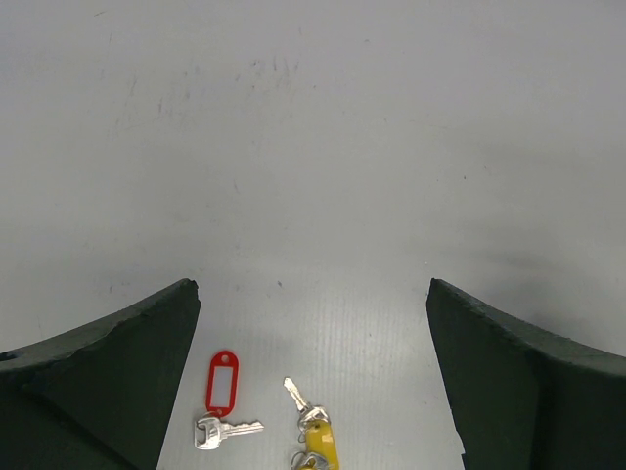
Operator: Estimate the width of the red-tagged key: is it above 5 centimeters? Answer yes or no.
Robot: No
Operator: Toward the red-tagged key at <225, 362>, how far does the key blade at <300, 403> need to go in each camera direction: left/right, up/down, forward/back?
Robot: 6.0 centimeters left; 3.5 centimeters up; 0.5 centimeters back
